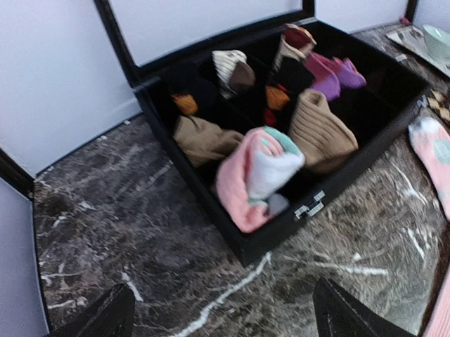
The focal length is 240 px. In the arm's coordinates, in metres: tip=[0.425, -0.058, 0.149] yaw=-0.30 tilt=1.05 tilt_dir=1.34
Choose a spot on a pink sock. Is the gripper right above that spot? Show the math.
Pink sock: at (424, 142)
Going straight down, the gripper lands at: (242, 309)
Offset right in the image ~ 0.273 m
Offset up in the image ~ 0.167 m
Image right, in the arm's axes = (cos(yaw), sin(yaw)) = (cos(-0.30), sin(-0.30)) = (0.955, -0.296)
Image up, in the arm's axes = (-sin(yaw), cos(yaw)) = (0.296, 0.955)
Move = offset right * image right + offset up * image up = 0.273 * (0.955, -0.296) + 0.167 * (0.296, 0.955) = (0.310, 0.079) m
New position = tip + move = (0.425, -0.058) + (0.310, 0.079) = (0.735, 0.021) m
Distance to move = sqrt(0.310**2 + 0.079**2) = 0.320 m
Lined up (within 0.02 m)? 0.320 >= 0.02, so no
